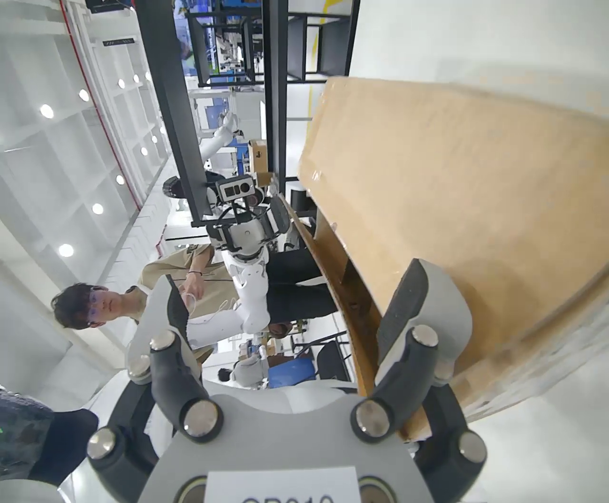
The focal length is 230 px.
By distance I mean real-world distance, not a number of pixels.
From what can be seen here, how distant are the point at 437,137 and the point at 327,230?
24.7cm

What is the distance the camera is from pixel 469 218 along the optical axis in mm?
95

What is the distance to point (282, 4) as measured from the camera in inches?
21.32

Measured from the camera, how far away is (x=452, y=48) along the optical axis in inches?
10.38

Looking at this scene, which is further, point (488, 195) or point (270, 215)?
point (270, 215)

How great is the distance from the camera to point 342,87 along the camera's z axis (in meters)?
0.240

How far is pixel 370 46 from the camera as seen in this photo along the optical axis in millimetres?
441

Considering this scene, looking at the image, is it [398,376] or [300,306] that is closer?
[398,376]

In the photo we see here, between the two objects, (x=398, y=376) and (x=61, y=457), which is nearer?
(x=398, y=376)

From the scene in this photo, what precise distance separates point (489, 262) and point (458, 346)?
0.050 m

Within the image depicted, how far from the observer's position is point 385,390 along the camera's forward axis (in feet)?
0.201

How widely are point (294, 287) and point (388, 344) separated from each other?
956 millimetres

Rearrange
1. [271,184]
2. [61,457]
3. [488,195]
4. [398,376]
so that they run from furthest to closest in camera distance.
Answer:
[271,184], [61,457], [488,195], [398,376]

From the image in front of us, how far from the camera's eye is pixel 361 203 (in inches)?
6.90

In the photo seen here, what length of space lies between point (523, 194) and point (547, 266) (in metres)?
0.030

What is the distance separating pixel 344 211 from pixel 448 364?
151mm

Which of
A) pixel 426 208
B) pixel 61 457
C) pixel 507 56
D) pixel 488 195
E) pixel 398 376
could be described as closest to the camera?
pixel 398 376

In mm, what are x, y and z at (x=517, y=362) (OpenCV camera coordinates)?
(94, 47, 92)

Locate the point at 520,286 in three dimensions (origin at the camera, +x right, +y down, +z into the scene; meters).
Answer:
(0.093, 0.014, 0.091)

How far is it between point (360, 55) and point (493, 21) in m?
0.344

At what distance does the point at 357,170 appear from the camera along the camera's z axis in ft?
0.602

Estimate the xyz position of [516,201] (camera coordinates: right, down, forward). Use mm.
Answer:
(82, -19, 80)

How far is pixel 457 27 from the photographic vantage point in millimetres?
249
